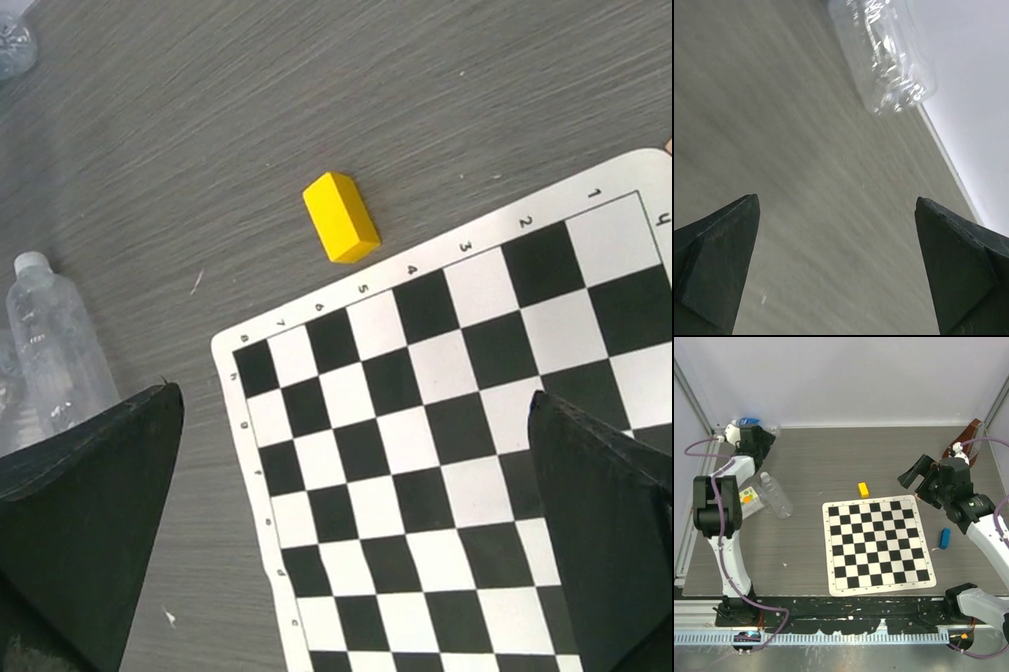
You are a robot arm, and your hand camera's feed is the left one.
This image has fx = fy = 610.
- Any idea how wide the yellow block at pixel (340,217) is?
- 3.5 centimetres.
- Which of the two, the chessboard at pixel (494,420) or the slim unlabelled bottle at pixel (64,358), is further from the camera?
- The slim unlabelled bottle.
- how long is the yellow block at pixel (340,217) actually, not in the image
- 5.6 centimetres.
